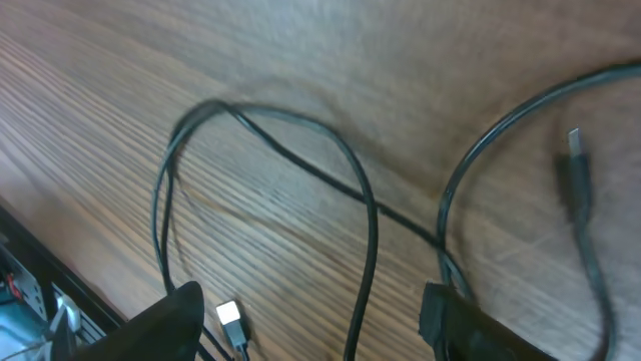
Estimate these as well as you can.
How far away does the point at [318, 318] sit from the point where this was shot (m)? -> 0.177 metres.
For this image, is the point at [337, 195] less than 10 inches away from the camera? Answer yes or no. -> Yes.
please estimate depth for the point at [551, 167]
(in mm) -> 102 millimetres.
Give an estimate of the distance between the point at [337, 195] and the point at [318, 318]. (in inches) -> 3.0 inches.
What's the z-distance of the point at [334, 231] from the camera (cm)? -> 15.3 centimetres.
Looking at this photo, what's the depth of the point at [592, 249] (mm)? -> 103 millimetres.
